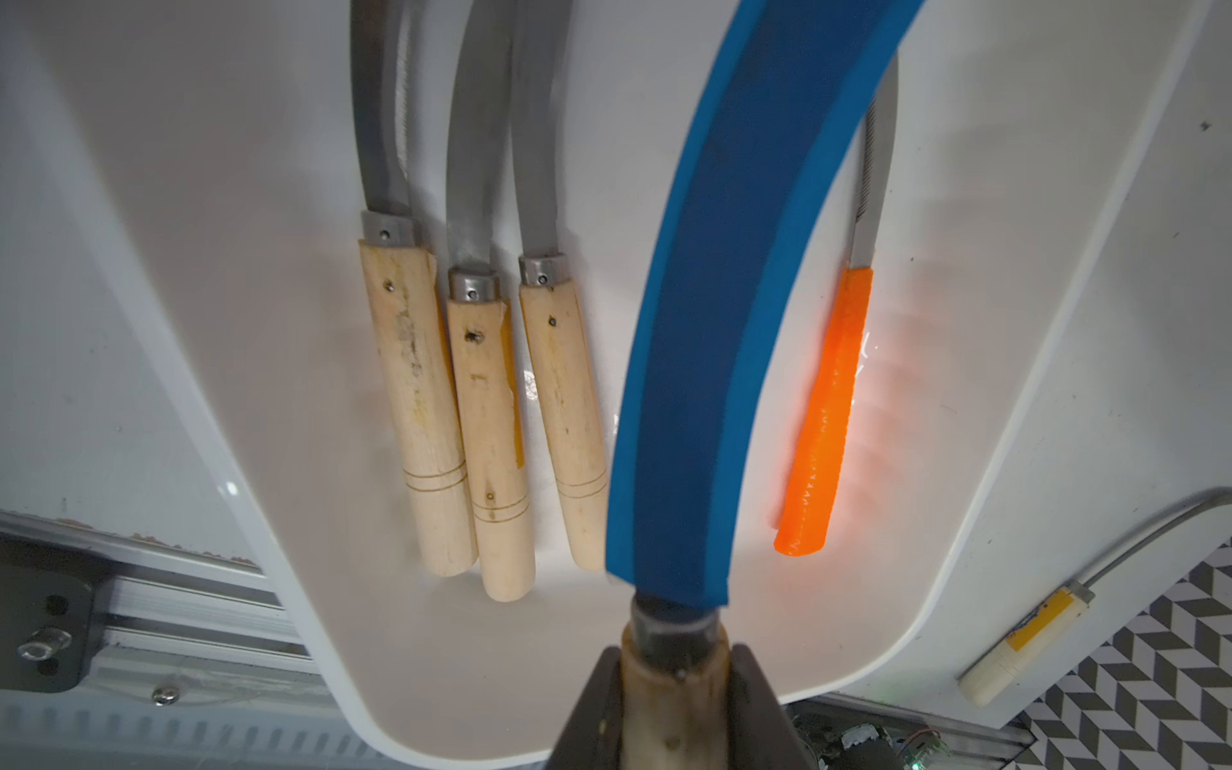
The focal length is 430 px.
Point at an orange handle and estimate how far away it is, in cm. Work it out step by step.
Pixel: (823, 434)
Opposite edges: (797, 556), (860, 268)
Apparent size = √((860 − 797)² + (556 − 268)²) = 295 px
True size ≈ 14.5 cm
Distance from the camera = focal length × true size ÷ apparent size = 430 × 14.5 ÷ 295 = 21.1 cm
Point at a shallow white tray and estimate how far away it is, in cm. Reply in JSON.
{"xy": [199, 199], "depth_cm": 9.4}
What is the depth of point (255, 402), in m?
0.107
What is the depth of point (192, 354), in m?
0.091
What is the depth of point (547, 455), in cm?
19.1
